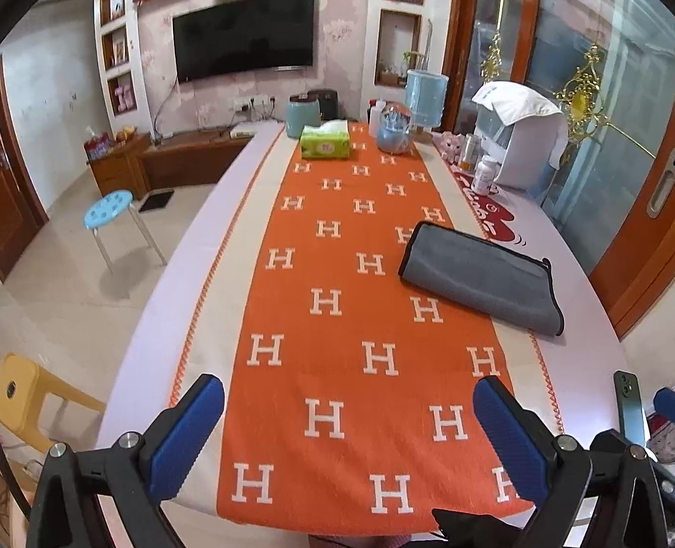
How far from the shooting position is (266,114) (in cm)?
214.4

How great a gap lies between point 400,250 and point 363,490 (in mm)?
396

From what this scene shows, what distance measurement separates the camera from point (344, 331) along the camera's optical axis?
404 mm

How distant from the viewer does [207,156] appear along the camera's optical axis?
6.619 feet

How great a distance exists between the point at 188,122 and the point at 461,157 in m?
2.38

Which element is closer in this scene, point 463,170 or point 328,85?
point 463,170

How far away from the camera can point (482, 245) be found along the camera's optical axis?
1.759 ft

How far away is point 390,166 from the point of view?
77.5 cm

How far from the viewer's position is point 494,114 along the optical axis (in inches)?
27.91

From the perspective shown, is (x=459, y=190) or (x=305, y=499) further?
(x=459, y=190)

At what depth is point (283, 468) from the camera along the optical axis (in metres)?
0.27

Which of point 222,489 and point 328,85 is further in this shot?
point 328,85

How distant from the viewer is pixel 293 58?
1.78m

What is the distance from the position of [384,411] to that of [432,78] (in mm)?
929

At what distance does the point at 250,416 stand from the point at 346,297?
0.22m

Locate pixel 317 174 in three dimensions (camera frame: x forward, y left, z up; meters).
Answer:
(0.724, 0.050, 0.253)

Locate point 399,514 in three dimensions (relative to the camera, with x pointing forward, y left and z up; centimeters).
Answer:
(23.4, -6.4, -25.4)
